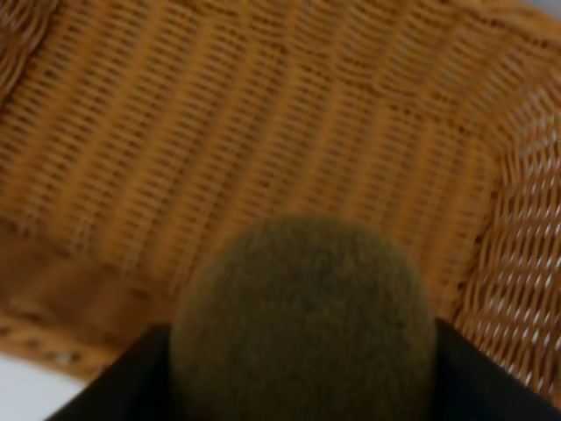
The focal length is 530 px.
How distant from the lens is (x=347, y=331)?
0.089 metres

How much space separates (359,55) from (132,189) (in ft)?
0.406

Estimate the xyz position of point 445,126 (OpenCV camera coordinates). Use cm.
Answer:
(8.3, -4.4, 26.5)

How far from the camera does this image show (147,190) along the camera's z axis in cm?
24.8

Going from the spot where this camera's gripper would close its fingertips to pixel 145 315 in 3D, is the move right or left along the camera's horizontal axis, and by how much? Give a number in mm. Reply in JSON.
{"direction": "left", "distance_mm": 60}

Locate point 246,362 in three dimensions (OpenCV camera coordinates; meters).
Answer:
(-0.005, 0.025, 0.089)

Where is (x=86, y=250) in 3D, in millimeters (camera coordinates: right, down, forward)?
(-88, 16, 242)

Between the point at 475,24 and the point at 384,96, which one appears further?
the point at 384,96

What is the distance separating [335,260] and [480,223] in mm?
190

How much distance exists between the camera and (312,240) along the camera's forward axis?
98 millimetres

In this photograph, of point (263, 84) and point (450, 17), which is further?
point (263, 84)

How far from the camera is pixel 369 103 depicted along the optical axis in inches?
10.36

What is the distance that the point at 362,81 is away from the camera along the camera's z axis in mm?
260

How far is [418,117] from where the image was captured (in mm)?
265

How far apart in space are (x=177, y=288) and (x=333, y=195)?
0.281ft

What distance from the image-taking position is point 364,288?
3.65 inches

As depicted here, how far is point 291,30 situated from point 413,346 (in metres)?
0.194

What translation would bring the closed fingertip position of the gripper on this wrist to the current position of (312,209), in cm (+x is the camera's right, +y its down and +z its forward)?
(1.1, -3.3, 13.3)

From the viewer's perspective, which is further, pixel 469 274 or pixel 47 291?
pixel 469 274

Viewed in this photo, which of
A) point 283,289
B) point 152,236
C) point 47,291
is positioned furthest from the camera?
point 152,236

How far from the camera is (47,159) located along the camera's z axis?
247mm

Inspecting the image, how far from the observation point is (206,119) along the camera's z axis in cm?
25.7

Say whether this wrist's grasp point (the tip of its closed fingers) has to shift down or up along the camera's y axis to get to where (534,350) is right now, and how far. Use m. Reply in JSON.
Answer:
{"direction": "down", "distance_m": 0.025}

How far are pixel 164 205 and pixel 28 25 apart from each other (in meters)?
0.104

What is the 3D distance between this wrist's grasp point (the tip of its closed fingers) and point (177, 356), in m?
0.033

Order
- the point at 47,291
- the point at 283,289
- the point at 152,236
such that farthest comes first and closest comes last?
1. the point at 152,236
2. the point at 47,291
3. the point at 283,289

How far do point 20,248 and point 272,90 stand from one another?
0.444 feet
